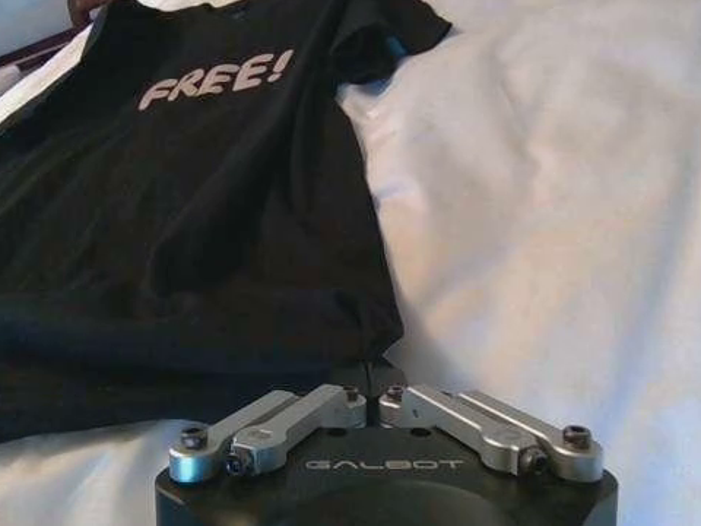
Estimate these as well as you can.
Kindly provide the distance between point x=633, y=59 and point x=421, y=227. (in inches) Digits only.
6.4
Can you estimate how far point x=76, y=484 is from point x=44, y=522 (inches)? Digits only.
0.7
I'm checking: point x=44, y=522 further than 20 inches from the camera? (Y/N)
N
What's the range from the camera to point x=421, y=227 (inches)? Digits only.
11.7
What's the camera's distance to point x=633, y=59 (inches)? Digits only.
12.8
